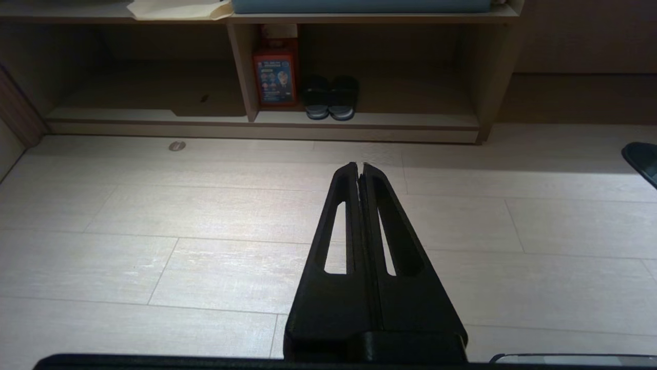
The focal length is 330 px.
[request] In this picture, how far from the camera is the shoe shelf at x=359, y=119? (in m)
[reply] 1.176
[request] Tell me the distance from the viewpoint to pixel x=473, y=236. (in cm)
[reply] 91.0
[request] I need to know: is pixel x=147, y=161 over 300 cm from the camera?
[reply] No.
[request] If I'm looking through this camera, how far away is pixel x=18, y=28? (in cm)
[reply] 113.9
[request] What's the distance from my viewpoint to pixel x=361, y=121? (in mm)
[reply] 1171
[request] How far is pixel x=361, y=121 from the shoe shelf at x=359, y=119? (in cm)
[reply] 1.2
